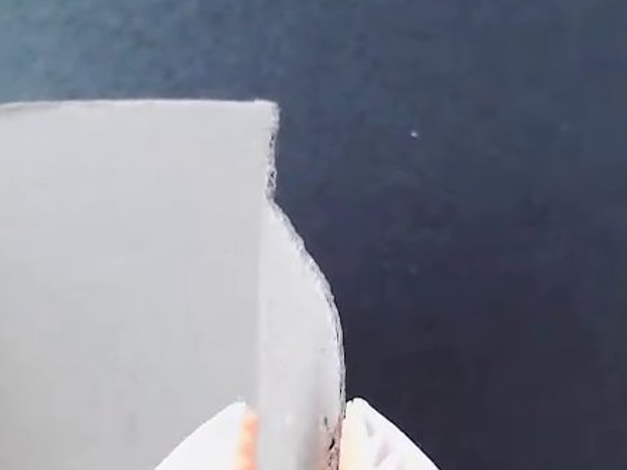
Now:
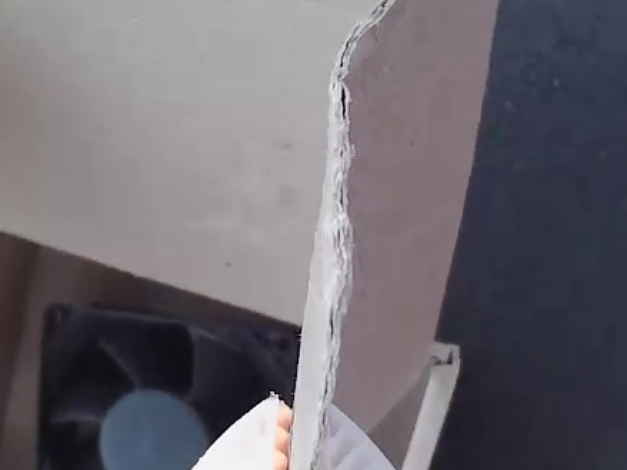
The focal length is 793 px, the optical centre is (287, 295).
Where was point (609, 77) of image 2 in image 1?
[467, 251]
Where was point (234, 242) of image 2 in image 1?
out of view
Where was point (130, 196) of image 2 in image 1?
[4, 457]
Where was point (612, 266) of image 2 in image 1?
[485, 439]
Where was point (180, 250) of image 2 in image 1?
out of view
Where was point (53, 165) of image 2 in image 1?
out of view
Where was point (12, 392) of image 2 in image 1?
out of view
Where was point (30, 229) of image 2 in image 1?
out of view
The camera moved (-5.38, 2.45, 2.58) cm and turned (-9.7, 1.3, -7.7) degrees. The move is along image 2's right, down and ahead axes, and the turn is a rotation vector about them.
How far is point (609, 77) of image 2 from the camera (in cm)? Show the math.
Match in image 1: (467, 251)
Lens distortion: too large to triangulate
Depth ~ 26.3 cm
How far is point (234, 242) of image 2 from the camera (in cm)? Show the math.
Match in image 1: out of view, so can't triangulate
Depth ~ 19.1 cm
